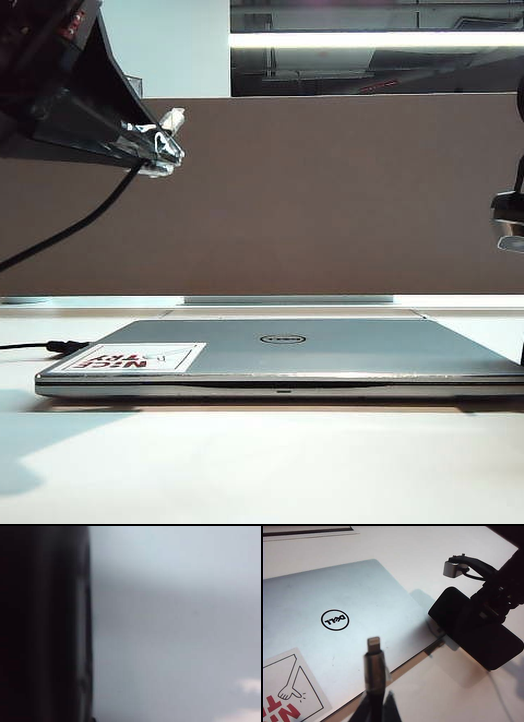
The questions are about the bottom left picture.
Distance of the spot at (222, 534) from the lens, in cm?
9.7cm.
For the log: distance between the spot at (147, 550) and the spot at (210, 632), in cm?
3.6cm.
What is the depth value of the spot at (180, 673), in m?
0.122m.
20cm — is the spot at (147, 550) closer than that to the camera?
Yep.
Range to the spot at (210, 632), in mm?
113mm.
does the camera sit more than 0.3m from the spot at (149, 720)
Nope.
